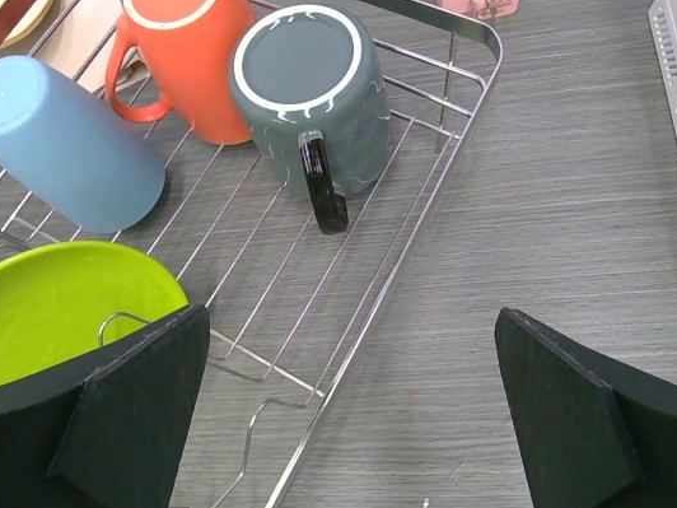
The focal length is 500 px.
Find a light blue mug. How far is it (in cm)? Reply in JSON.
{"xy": [56, 138], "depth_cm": 26.9}
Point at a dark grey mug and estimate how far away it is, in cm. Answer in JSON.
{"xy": [308, 89], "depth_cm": 25.9}
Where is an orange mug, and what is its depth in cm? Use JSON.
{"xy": [186, 17], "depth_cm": 26.8}
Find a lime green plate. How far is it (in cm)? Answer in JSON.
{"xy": [33, 312], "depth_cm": 24.2}
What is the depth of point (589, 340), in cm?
30.9
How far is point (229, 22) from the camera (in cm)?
28.0
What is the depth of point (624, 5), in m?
0.378
